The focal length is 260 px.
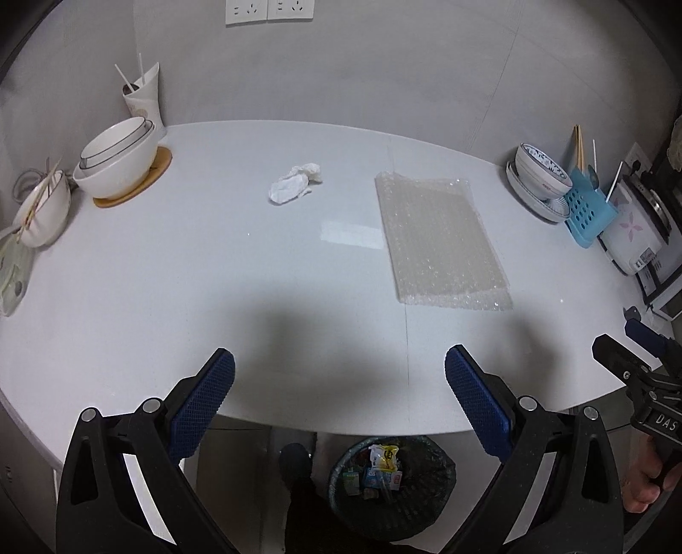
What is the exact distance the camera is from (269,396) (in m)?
0.215

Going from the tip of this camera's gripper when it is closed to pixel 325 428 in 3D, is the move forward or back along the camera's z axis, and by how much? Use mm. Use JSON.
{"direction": "forward", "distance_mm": 75}

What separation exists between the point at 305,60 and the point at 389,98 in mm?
184

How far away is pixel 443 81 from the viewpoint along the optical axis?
37.3cm

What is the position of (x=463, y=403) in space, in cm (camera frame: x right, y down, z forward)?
(4.9, 4.8, 8.7)

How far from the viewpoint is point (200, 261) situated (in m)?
0.281

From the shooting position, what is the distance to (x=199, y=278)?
0.883 ft

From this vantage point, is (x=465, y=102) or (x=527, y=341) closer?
(x=527, y=341)

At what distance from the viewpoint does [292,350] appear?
0.242 m

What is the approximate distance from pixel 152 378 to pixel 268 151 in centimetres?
39.5

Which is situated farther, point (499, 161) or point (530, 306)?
point (499, 161)

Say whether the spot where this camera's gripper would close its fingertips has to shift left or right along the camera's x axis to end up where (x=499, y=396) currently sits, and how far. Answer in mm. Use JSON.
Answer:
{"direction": "right", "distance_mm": 53}

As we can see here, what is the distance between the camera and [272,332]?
248mm

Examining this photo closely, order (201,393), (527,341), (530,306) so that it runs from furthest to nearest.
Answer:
(530,306) > (527,341) > (201,393)

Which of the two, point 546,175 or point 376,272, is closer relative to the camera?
point 376,272

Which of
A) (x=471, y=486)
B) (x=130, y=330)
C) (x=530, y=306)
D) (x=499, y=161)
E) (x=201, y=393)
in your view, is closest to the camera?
(x=201, y=393)

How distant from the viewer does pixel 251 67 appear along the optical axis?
372mm

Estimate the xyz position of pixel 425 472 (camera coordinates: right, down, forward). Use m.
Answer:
(0.214, 0.472, 0.491)

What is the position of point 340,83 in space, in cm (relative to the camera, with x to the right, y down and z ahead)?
(0.4, -38.4, 40.9)

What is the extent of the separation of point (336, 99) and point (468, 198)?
323mm

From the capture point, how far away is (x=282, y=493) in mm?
721

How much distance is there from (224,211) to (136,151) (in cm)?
19.2

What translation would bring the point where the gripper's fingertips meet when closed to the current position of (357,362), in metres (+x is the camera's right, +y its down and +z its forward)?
(0.019, 0.044, 0.112)

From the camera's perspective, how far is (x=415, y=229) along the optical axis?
344 mm

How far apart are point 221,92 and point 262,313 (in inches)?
19.53

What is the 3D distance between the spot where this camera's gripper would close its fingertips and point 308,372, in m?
0.117

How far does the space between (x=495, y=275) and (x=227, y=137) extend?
538 millimetres
